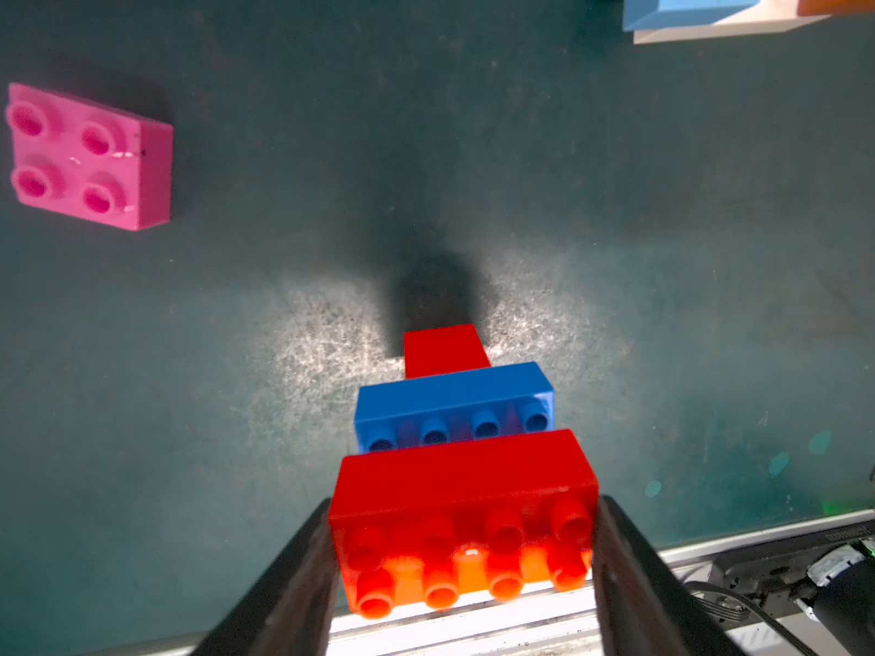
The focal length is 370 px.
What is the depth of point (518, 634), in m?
0.24
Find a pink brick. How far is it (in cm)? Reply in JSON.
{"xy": [92, 153], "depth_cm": 10.9}
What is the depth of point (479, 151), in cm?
14.0
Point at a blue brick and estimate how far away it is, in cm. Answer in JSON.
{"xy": [490, 402], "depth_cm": 10.2}
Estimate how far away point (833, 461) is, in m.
0.23
